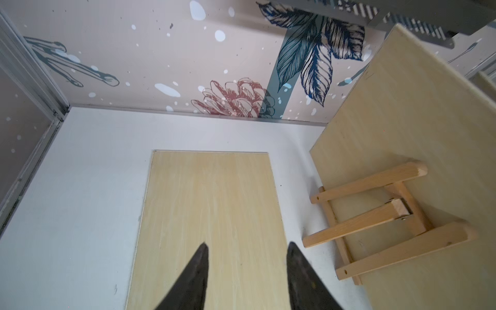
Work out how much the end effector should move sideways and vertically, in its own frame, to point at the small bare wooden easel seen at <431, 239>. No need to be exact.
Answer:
right 0.21 m / down 0.09 m
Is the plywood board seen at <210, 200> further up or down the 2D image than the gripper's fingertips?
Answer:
up
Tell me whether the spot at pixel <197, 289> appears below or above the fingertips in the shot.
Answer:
below
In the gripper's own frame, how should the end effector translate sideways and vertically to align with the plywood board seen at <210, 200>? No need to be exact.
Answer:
left 0.08 m / down 0.17 m
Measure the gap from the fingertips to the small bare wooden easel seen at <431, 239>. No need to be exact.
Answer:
0.24 m
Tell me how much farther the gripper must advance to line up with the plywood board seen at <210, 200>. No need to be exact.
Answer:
0.23 m
